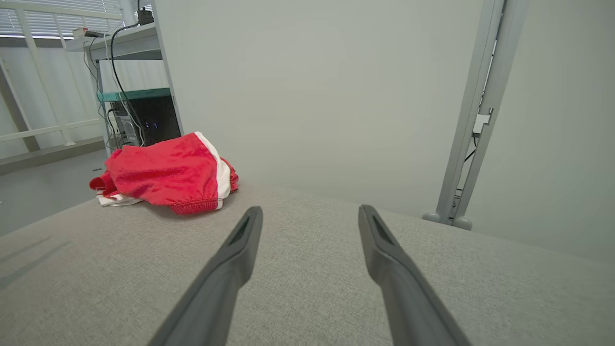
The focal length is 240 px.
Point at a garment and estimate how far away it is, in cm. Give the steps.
Location: (166, 175)
Edge pixels: (97, 192), (232, 166)
Size in pixels = √((232 − 97)² + (192 − 166)²) = 137 px
Actual size ≈ 24.7 cm
Distance = focal length × actual size / size in pixels = 240 × 24.7 / 137 = 43.3 cm
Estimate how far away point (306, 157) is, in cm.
72.3
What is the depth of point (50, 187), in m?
1.494
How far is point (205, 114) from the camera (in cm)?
86.4
